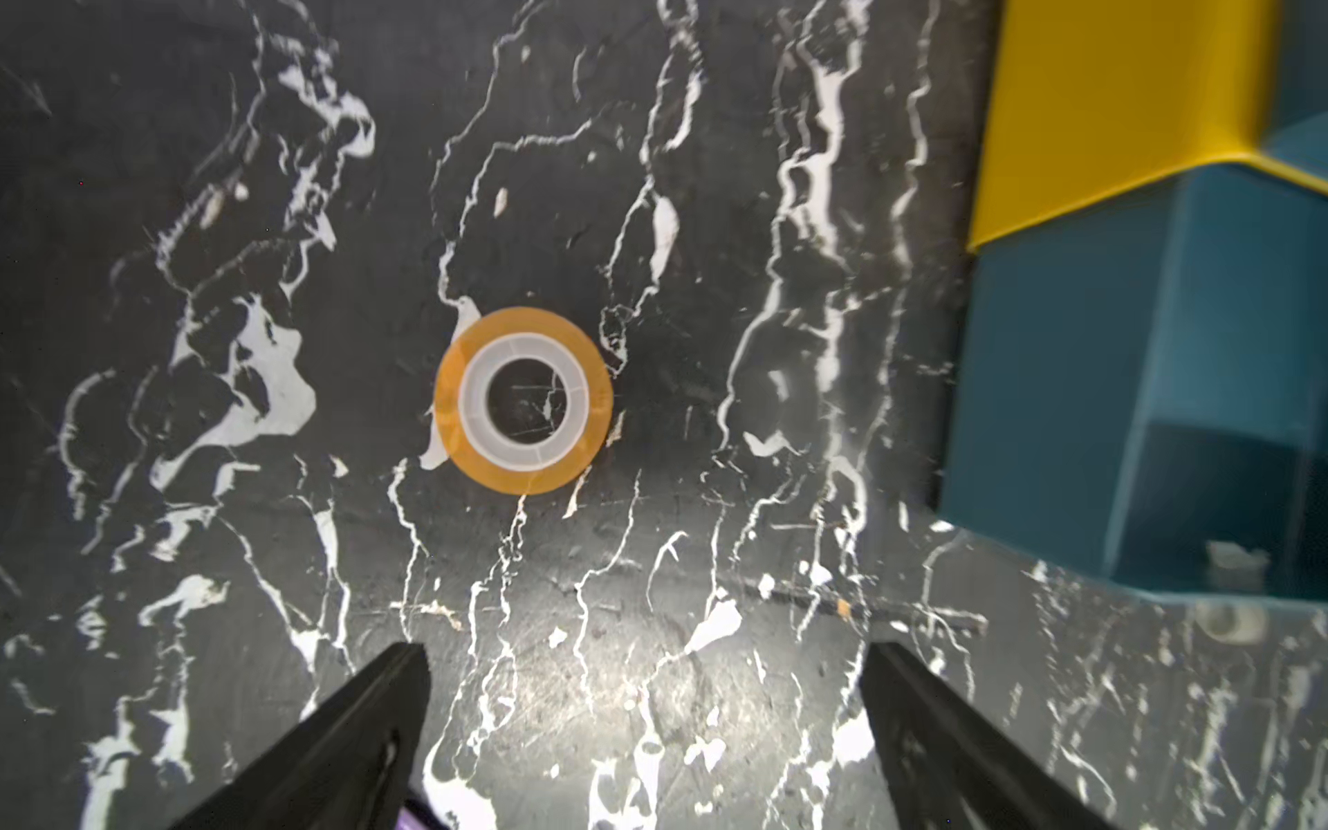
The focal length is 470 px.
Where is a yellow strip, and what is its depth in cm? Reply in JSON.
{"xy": [514, 321], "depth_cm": 15.0}
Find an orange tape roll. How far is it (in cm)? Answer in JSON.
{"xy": [514, 468], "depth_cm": 15.1}
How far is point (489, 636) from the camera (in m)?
0.150
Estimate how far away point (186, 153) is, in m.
0.134
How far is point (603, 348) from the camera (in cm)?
15.5
